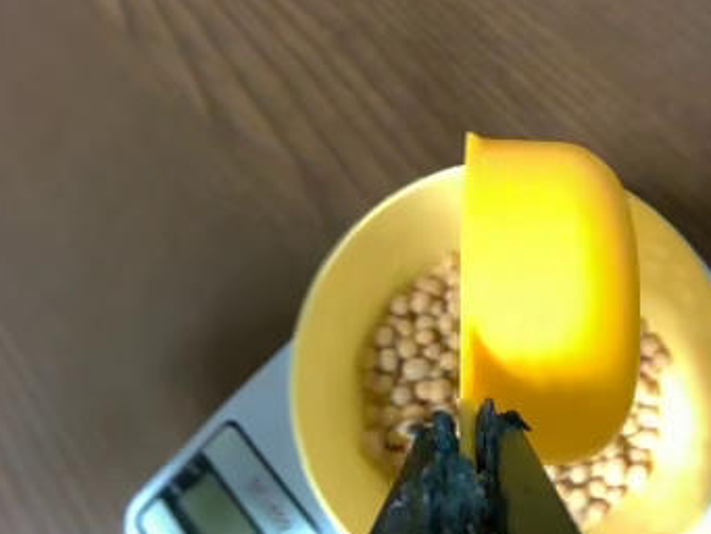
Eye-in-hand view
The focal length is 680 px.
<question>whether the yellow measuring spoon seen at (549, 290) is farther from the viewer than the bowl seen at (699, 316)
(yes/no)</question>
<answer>no</answer>
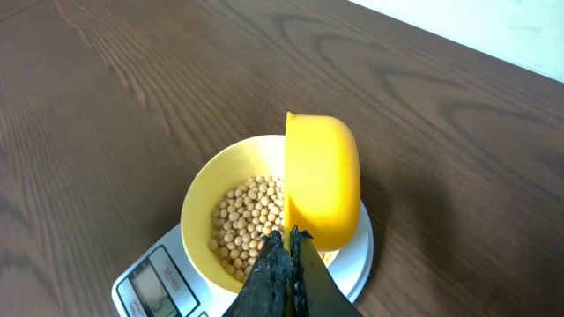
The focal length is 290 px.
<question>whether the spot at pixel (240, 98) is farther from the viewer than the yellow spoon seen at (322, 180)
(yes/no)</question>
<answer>yes</answer>
